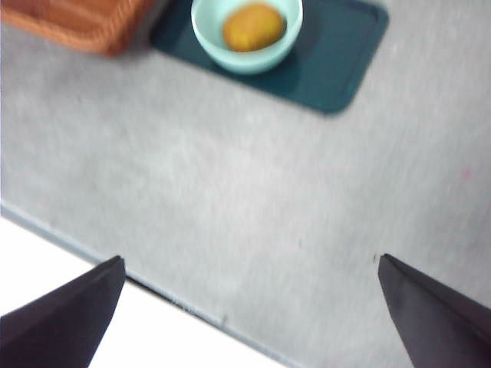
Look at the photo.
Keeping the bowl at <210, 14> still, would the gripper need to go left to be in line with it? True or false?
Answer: true
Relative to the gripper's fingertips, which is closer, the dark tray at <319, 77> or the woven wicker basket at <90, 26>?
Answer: the dark tray
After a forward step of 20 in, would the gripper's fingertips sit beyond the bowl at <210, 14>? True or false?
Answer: true
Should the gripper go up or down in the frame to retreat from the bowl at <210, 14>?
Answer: down
